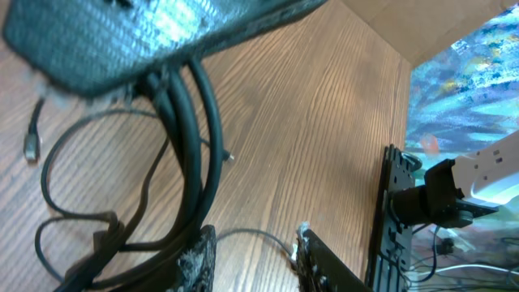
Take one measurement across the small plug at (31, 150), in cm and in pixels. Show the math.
Physical size ≈ 3.5 cm
Endpoints: (31, 132), (31, 163)
Apparent size = 163 - 132 = 31 px
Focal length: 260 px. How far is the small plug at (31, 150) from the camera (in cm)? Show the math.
Depth = focal length * physical size / apparent size = 260 * 3.5 / 31 = 29.4 cm
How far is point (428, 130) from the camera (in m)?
1.014
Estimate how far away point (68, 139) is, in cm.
30.2
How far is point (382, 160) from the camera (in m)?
0.565
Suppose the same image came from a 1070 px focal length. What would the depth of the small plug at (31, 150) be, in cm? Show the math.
Depth = focal length * physical size / apparent size = 1070 * 3.5 / 31 = 120.8 cm
